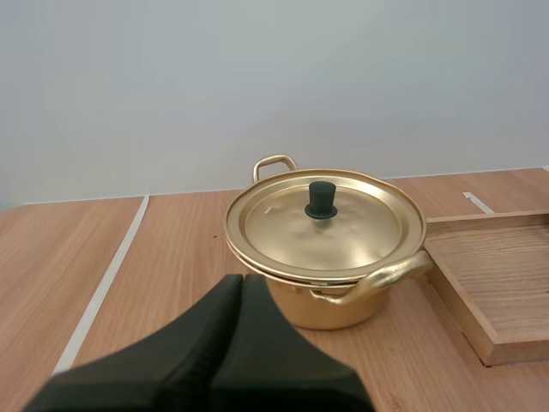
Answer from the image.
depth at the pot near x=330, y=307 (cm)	24.3
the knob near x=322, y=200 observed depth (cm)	27.3
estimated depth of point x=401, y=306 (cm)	29.2
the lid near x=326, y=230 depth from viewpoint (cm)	26.4
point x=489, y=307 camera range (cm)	27.6
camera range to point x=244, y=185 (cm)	49.4
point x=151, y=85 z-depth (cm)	41.0
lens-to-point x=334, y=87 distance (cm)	43.2
